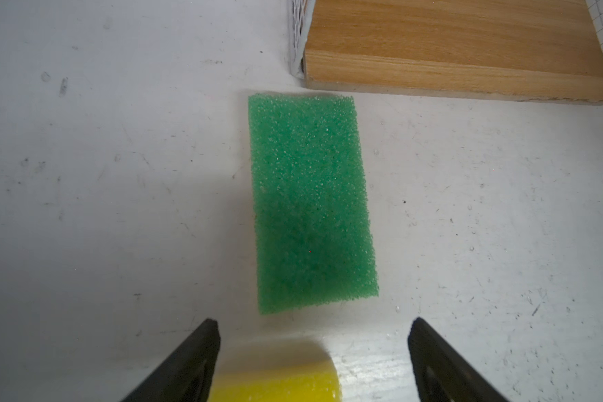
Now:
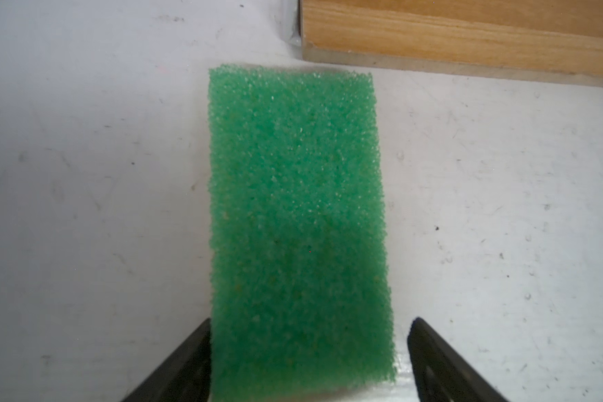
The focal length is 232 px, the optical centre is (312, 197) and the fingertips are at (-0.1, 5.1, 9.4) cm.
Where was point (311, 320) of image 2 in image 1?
[321, 257]
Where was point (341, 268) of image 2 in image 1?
[339, 223]
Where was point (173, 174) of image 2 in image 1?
[220, 167]
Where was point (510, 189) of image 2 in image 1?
[454, 174]
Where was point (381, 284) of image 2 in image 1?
[366, 233]
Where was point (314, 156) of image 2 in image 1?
[318, 151]
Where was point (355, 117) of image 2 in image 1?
[343, 125]
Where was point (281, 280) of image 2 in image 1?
[300, 231]
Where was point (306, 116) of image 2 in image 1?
[311, 125]
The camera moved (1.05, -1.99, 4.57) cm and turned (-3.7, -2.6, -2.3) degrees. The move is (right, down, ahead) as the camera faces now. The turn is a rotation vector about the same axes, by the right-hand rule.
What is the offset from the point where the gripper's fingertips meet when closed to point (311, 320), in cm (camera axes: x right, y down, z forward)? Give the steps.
Same point in image 1: (321, 257)
Lens distortion: small
Without the rotation = (321, 257) rotated by (3.7, 2.6, 2.3) degrees = (329, 242)
Shift in y = 242 - 320 = -78 px
Pixels from centre = 242 - 197 = 45 px
Depth = (focal length * move down - pixels from centre * move ahead) / shift = (232 * (-1.99) - 45 * 4.57) / (-78) = (-461.68 - 205.65) / (-78) = -667.33 / (-78) = 8.6 cm
Right of the camera ≈ 0.0 cm
Down from the camera ≈ 4.3 cm
From the fingertips = (right, down, depth) - fingertips = (0.0, 4.3, 8.6) - (-0.1, 5.1, 9.4) = (0.1, -0.8, -0.8) cm
Between the fingers? maybe
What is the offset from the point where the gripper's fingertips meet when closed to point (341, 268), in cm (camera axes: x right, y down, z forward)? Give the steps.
Same point in image 1: (339, 223)
Lens distortion: small
Without the rotation = (339, 223) rotated by (3.7, 2.6, 2.3) degrees = (349, 209)
Shift in y = 209 - 268 = -59 px
Pixels from centre = 209 - 197 = 12 px
Depth = (focal length * move down - pixels from centre * move ahead) / shift = (232 * (-1.99) - 12 * 4.57) / (-59) = (-461.68 - 54.84) / (-59) = -516.52 / (-59) = 8.8 cm
Right of the camera ≈ 1.1 cm
Down from the camera ≈ 2.5 cm
From the fingertips = (right, down, depth) - fingertips = (1.1, 2.5, 8.8) - (-0.1, 5.1, 9.4) = (1.2, -2.6, -0.6) cm
Between the fingers? no
